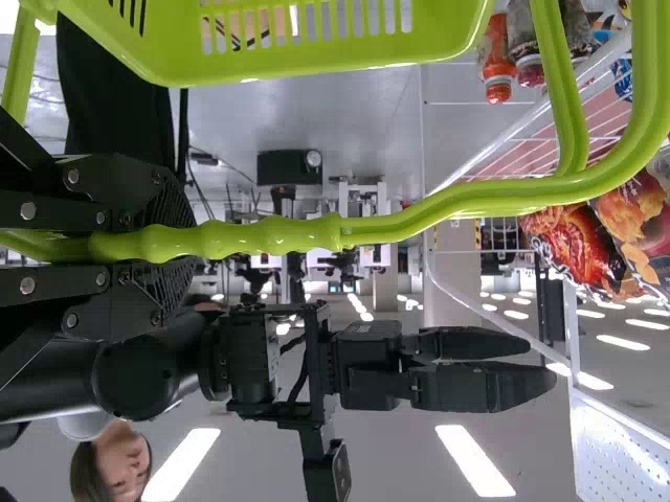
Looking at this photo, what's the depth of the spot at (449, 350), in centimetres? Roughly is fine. The depth is 37 centimetres.
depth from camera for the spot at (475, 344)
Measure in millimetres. I'd say 366 millimetres.
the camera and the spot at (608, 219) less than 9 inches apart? Nope
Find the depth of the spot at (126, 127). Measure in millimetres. The depth is 1199 millimetres.
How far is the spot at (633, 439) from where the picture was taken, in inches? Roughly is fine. Close to 22 inches.
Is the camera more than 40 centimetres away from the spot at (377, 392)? Nope
